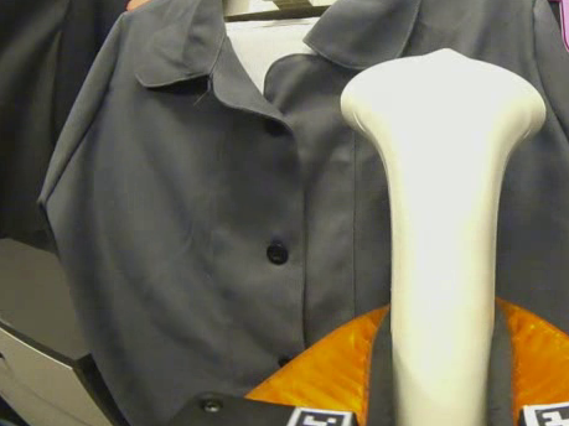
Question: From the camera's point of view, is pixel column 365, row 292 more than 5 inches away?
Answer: Yes

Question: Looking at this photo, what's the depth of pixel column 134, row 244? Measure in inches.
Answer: 12.6 inches

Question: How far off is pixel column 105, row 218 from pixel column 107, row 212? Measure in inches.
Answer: 0.2 inches

